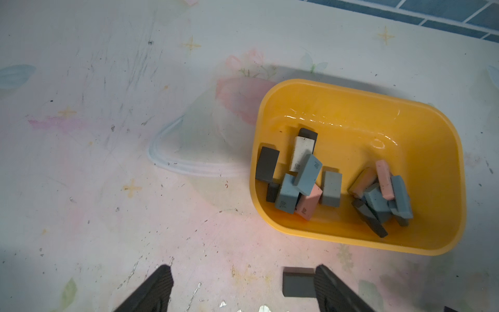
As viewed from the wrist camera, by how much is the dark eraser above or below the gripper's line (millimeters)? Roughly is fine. 140 down
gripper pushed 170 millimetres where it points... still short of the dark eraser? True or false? False.
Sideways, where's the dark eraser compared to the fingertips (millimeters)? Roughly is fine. 66 to the right
